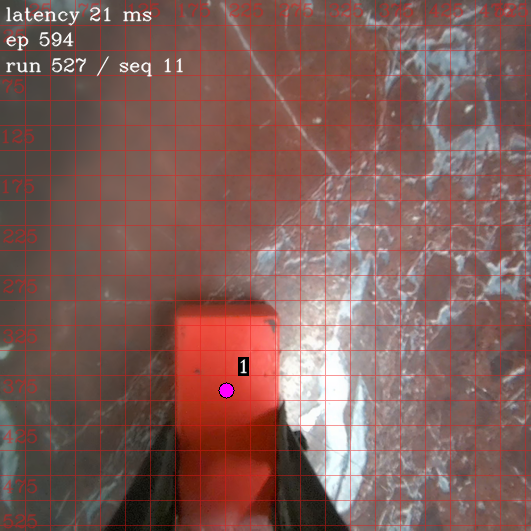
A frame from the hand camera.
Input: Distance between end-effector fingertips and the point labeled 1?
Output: Approx. 2.2 centimeters
